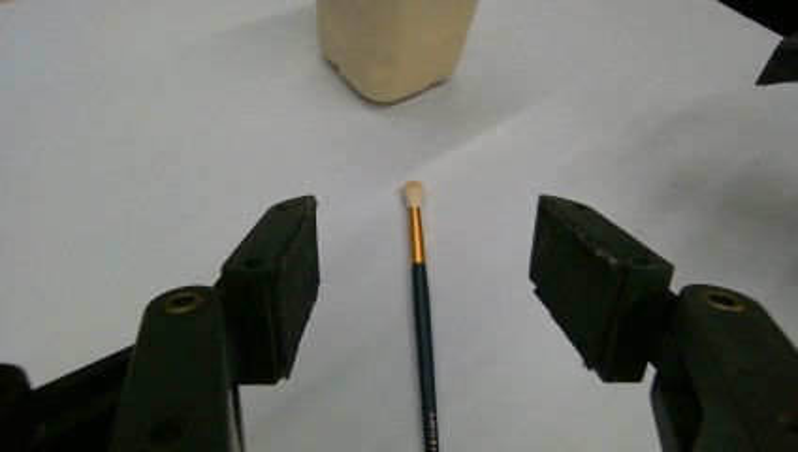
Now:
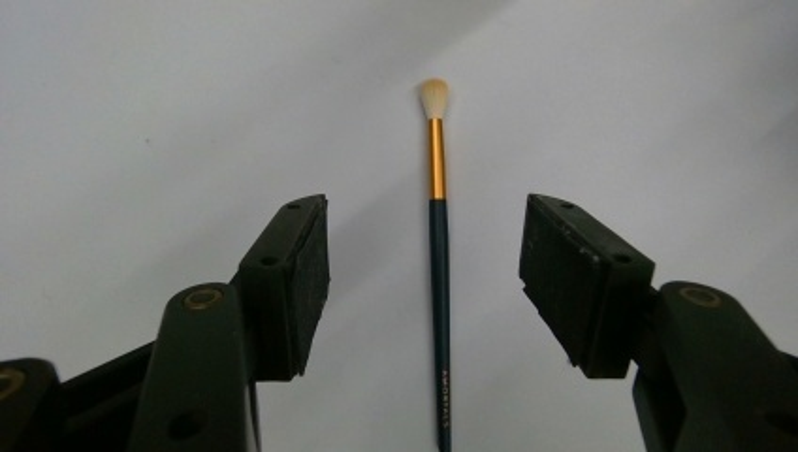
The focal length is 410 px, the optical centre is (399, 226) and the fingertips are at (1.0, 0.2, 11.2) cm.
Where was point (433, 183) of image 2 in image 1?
[415, 251]
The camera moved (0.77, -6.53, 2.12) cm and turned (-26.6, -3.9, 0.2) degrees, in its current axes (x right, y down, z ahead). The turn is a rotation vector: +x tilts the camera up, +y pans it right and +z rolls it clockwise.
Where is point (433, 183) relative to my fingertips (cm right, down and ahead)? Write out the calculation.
Same point in image 1: (415, 251)
Lens distortion: small
Without the rotation = (415, 251) rotated by (26.6, 3.9, -0.2) degrees = (446, 50)
Parallax in y = 50 − 183 = -133 px
Pixels from centre = 50 − 226 = -176 px
Depth = (focal length × move down − pixels from centre × move ahead) / parallax = (410 × (-6.53) − (-176) × 2.12) / (-133) = (-2677.3 − (-373.12)) / (-133) = -2304.18 / (-133) = 17.3 cm
Right of the camera = (x − centre x) × depth / focal length = (433 − 399) × 17.3 / 410 = 1.4 cm
Down from the camera = (y − centre y) × depth / focal length = (183 − 226) × 17.3 / 410 = -1.8 cm
Offset = (right, down, depth) − fingertips = (1.4, -1.8, 17.3) − (1.0, 0.2, 11.2) = (0.4, -2.0, 6.1) cm
Between the fingers? no
